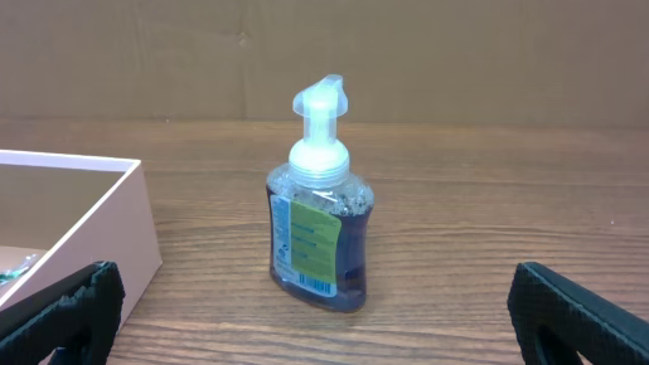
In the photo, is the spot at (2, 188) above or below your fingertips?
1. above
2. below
1
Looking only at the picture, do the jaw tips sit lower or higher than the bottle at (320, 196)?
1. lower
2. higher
1
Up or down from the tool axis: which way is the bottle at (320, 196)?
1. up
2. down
2
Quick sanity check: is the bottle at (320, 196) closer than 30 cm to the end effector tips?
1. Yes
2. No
1
